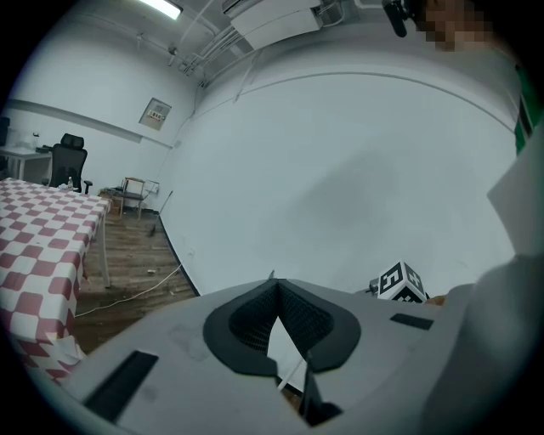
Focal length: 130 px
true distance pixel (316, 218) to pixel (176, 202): 1821 millimeters
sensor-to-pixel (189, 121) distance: 1941 millimeters
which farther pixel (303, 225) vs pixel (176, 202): Pixel (176, 202)
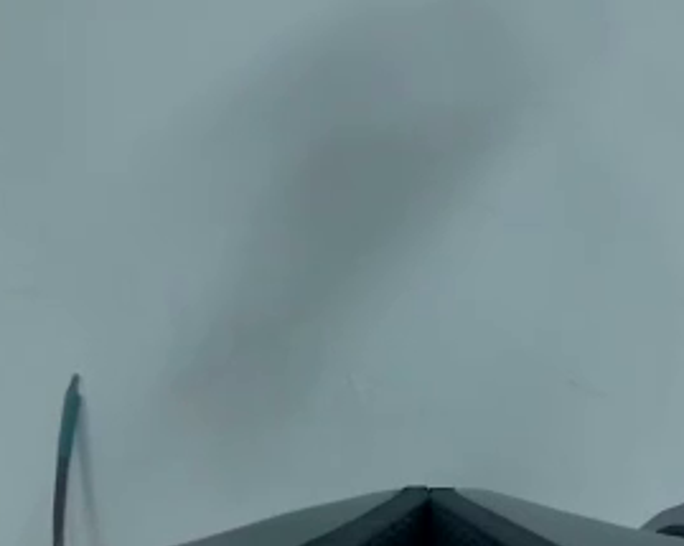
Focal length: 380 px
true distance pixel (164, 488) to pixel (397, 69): 627 millimeters
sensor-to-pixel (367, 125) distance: 434 millimeters
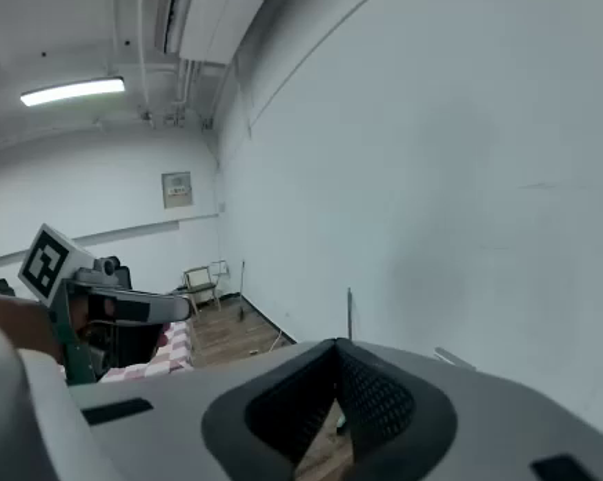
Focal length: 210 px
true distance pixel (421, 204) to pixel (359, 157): 354 millimeters
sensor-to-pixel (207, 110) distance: 2840 millimeters
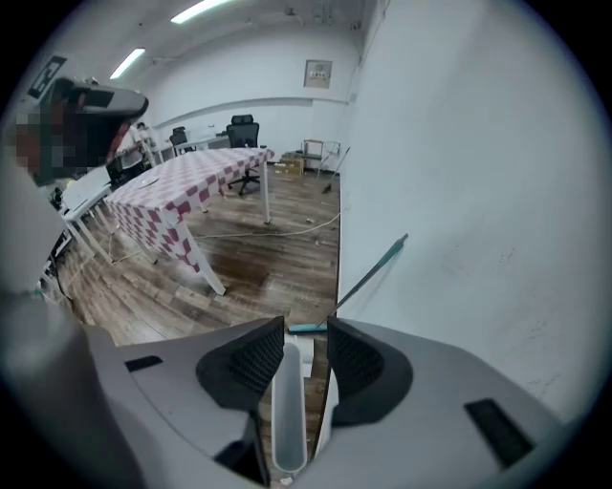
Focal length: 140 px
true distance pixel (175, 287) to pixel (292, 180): 2306 millimeters
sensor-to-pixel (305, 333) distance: 814 millimeters
